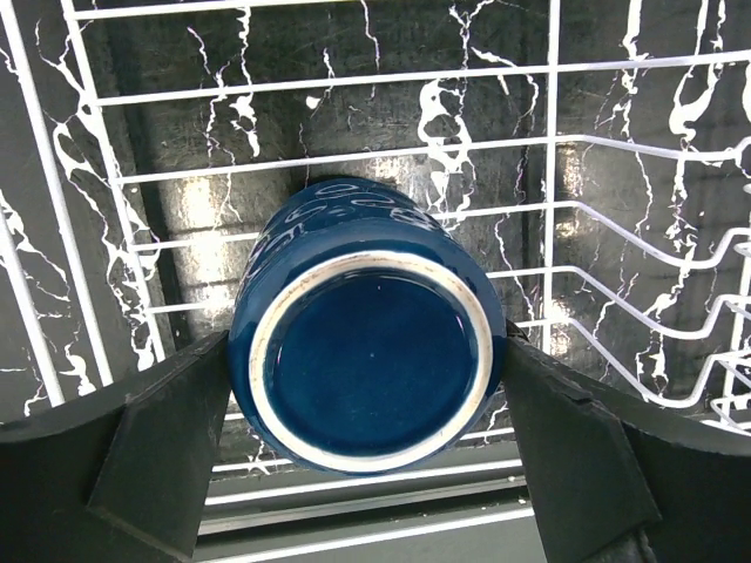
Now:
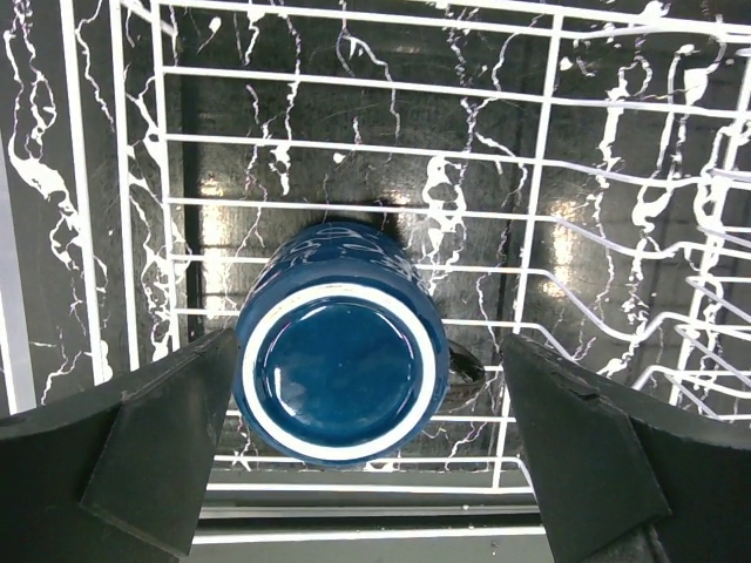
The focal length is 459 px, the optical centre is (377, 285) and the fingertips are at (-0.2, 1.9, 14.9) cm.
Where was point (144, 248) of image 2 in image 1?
[104, 243]
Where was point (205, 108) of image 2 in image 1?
[143, 63]
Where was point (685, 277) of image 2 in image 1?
[741, 186]
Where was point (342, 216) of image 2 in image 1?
[326, 173]
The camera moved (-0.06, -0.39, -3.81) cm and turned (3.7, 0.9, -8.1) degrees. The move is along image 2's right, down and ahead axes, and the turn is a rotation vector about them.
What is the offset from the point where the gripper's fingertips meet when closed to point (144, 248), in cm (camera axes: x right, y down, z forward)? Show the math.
In image 1: (104, 243)
Lens distortion: small
Without the rotation = (104, 243) rotated by (-3.7, -0.9, 8.1) degrees = (103, 234)
Parallax in x = 103 - 144 = -41 px
Pixels from centre = 103 - 377 = -274 px
Depth = (focal length × move right - pixels from centre × move ahead) / parallax = (459 × (-0.06) - (-274) × (-3.81)) / (-41) = (-27.54 - 1043.94) / (-41) = -1071.48 / (-41) = 26.1 cm
Right of the camera = (x - centre x) × depth / focal length = (144 - 377) × 26.1 / 459 = -13.2 cm
Down from the camera = (y - centre y) × depth / focal length = (248 - 285) × 26.1 / 459 = -2.1 cm
Offset = (right, down, depth) - fingertips = (-13.2, -2.1, 26.1) - (-0.2, 1.9, 14.9) = (-13.0, -4.0, 11.2) cm
Between the fingers? no
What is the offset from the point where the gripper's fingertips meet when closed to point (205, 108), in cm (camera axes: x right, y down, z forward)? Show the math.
In image 1: (143, 63)
Lens distortion: small
Without the rotation = (143, 63) rotated by (-3.7, -0.9, 8.1) degrees = (172, 67)
Parallax in y = 67 - 108 = -41 px
Pixels from centre = 67 - 285 = -218 px
Depth = (focal length × move down - pixels from centre × move ahead) / parallax = (459 × (-0.39) - (-218) × (-3.81)) / (-41) = (-179.01 - 830.58) / (-41) = -1009.59 / (-41) = 24.6 cm
Right of the camera = (x - centre x) × depth / focal length = (205 - 377) × 24.6 / 459 = -9.2 cm
Down from the camera = (y - centre y) × depth / focal length = (108 - 285) × 24.6 / 459 = -9.5 cm
Offset = (right, down, depth) - fingertips = (-9.2, -9.5, 24.6) - (-0.2, 1.9, 14.9) = (-9.0, -11.4, 9.7) cm
Between the fingers? no
